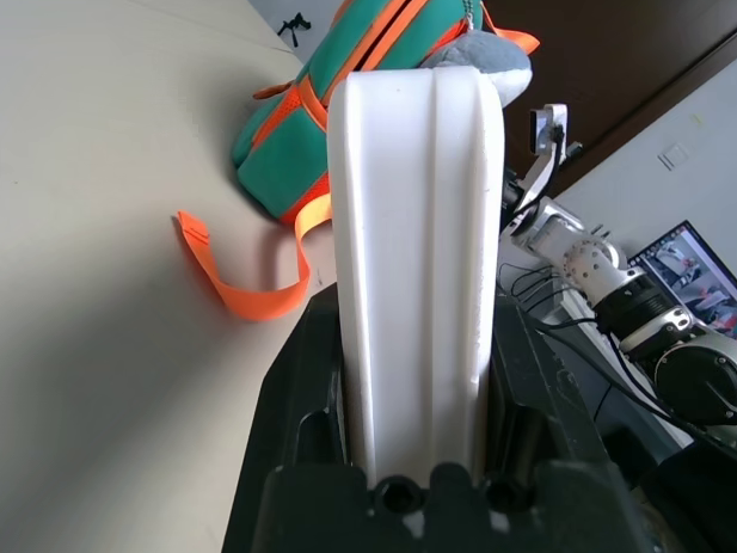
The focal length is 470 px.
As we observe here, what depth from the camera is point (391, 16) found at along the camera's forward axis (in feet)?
1.16

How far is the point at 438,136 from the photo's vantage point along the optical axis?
0.248 ft

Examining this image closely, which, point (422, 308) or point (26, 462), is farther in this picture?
point (26, 462)

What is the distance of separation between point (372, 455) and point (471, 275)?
0.04 m

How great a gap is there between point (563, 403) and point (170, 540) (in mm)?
202

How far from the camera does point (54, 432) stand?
19.9 cm

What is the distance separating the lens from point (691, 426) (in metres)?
0.50

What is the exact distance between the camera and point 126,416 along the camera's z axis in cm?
22.7

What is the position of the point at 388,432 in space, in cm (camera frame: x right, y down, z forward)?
(0.4, 3.1, 9.1)

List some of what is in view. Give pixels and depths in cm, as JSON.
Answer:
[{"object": "pencil case", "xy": [416, 228], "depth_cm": 8.0}, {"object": "backpack", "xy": [284, 153], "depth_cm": 39.1}]

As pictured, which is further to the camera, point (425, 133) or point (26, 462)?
point (26, 462)

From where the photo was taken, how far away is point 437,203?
0.256ft

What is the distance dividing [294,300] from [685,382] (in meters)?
0.44

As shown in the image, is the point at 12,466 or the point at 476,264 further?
the point at 12,466

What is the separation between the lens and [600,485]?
0.06 m

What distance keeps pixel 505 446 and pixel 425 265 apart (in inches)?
1.34

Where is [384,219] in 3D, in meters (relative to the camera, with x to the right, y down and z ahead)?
(0.003, -0.010, 0.079)

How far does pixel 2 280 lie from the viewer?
0.723 feet
